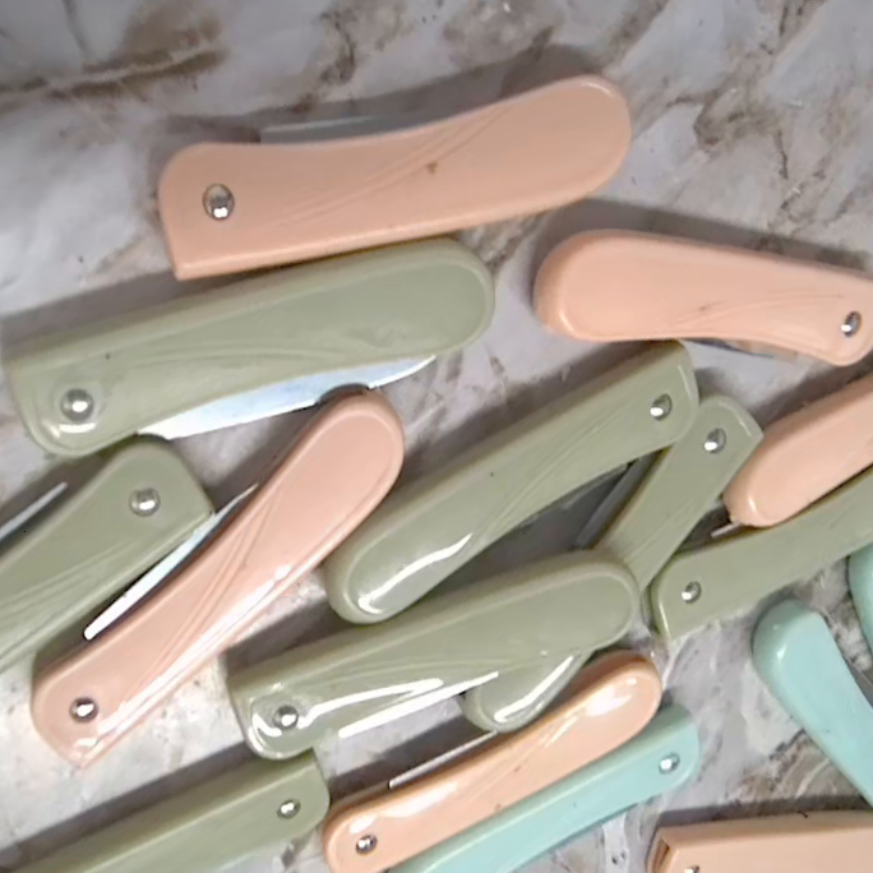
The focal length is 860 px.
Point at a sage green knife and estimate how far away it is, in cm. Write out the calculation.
Location: (455, 512)
Endpoints: (328, 592), (692, 367)
Apparent span = √((692 - 328)² + (592 - 367)²) = 428 px
Actual span ≈ 9.8 cm
Depth = focal length × actual span / apparent span = 860 × 9.8 / 428 = 19.7 cm
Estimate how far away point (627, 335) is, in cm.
19.2
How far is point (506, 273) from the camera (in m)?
0.19
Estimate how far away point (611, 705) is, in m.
0.22
